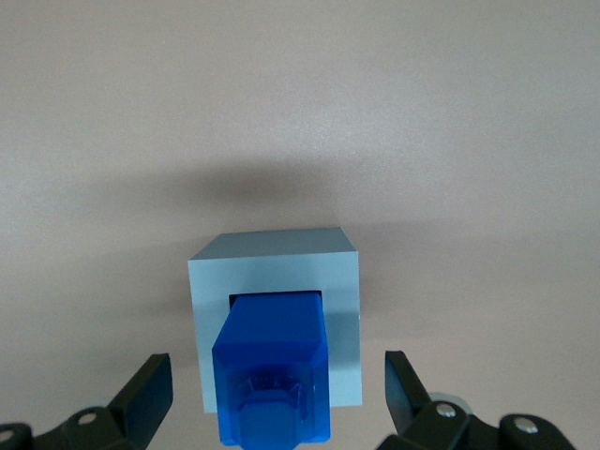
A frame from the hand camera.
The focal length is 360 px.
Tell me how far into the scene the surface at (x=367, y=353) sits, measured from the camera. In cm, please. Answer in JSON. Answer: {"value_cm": 28.6}
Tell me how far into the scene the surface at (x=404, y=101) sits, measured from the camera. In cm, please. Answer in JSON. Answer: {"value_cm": 25.9}
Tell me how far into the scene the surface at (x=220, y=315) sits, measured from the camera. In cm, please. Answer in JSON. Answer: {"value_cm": 20.0}
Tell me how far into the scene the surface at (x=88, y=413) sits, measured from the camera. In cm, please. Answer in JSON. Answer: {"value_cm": 9.8}
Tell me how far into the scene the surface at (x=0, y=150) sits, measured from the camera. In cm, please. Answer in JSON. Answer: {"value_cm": 25.9}
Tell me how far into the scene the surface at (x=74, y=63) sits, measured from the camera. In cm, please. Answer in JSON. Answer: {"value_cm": 25.2}
